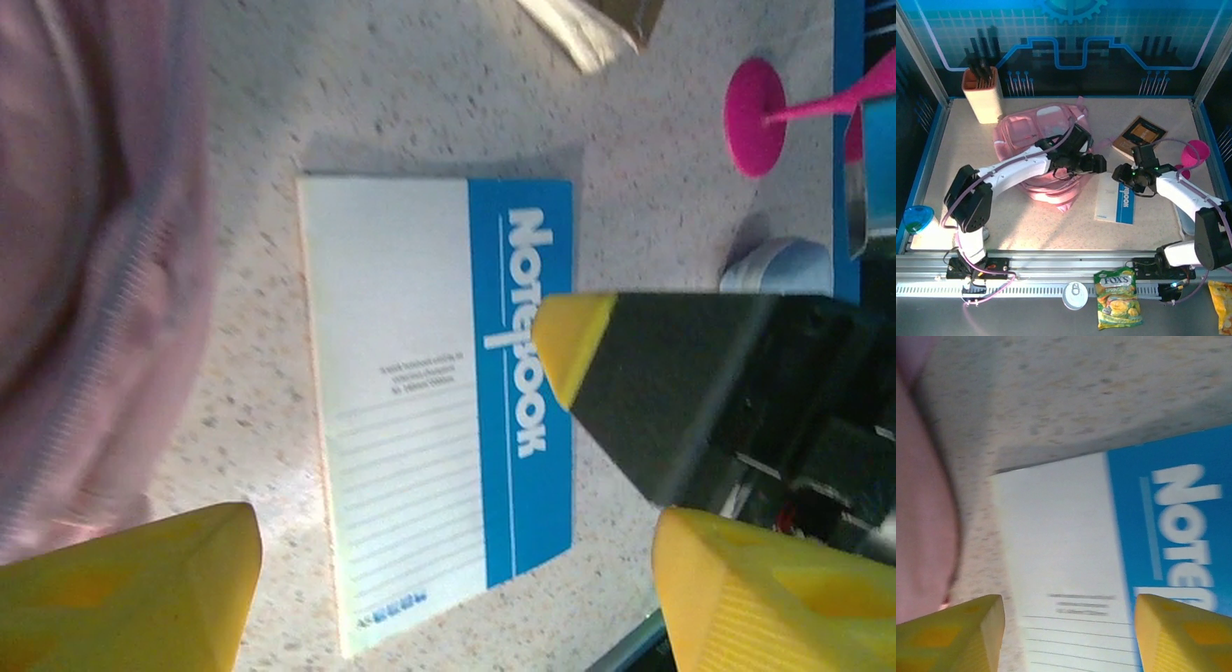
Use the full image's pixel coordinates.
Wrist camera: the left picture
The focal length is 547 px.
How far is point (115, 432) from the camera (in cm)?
17.2
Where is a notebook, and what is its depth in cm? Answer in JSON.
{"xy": [408, 407], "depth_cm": 23.7}
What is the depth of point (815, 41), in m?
0.39
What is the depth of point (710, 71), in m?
0.33
